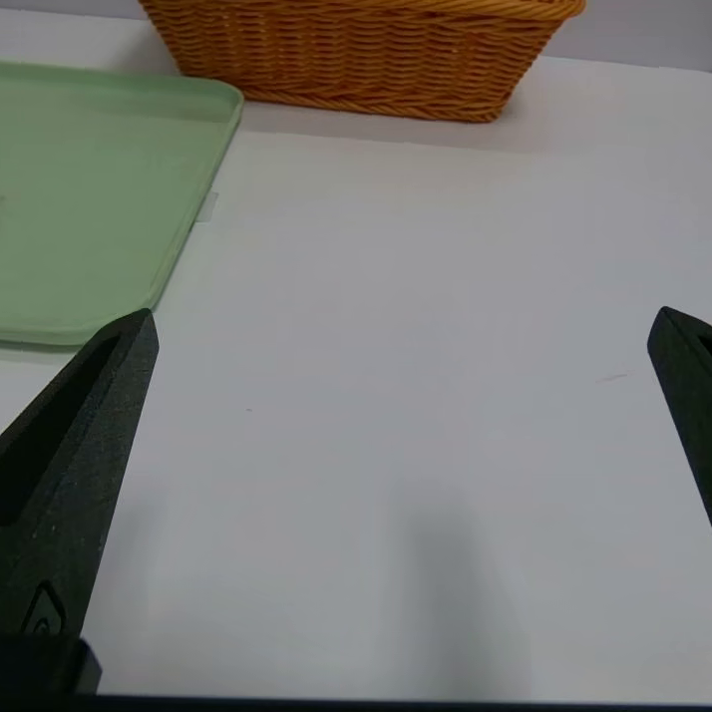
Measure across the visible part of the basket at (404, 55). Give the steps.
Physical size ~ 23.4 cm
Edge pixels: (175, 57), (534, 57)
Apparent size = 534 - 175 = 359 px
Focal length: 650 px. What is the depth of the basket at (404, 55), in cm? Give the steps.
Depth = focal length * physical size / apparent size = 650 * 23.4 / 359 = 42.4 cm
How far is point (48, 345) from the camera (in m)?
0.264
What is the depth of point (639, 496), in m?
0.227
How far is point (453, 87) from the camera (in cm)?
42.4
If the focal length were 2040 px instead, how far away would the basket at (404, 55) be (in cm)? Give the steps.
Depth = focal length * physical size / apparent size = 2040 * 23.4 / 359 = 133.0 cm
